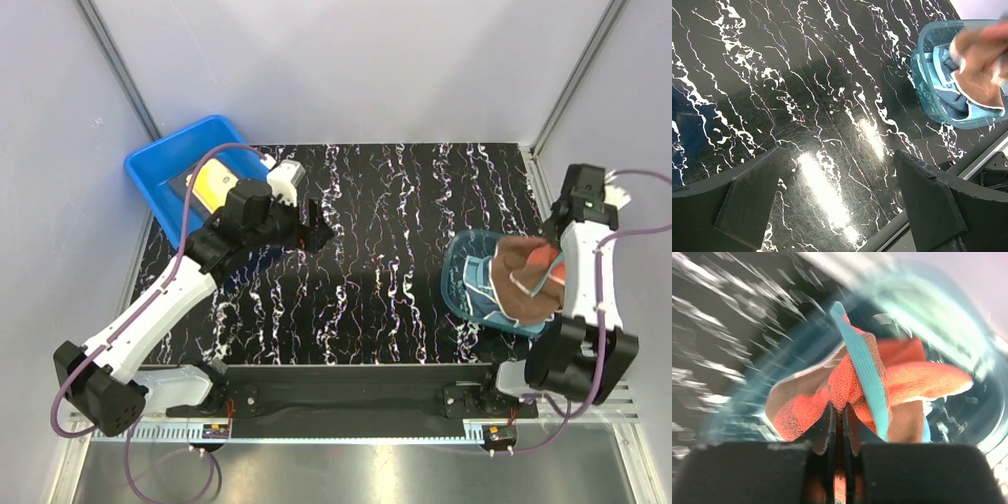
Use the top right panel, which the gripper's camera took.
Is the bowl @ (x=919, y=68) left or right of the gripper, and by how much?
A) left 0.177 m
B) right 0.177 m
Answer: B
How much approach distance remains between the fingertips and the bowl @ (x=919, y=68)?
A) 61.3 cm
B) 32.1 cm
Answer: B
